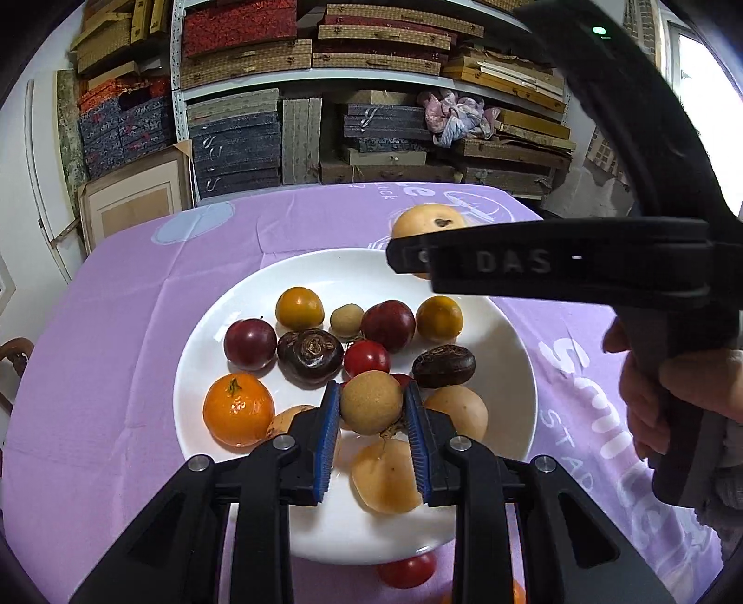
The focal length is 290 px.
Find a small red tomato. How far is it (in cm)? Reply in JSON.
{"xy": [365, 355], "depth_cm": 19.0}
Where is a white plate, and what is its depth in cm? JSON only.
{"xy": [336, 531], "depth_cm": 12.2}
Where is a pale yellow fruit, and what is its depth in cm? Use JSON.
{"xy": [383, 475], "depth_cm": 13.0}
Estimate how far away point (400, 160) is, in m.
1.135
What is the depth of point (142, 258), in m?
0.335
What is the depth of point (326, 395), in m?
0.111
